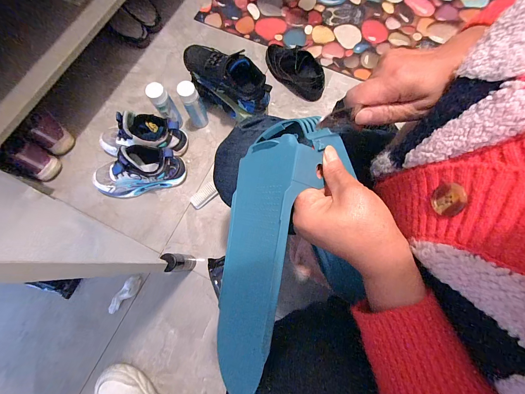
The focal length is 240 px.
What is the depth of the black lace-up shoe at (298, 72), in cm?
74.0
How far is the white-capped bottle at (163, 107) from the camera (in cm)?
67.1
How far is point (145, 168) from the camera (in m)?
0.58
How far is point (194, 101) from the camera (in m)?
0.65
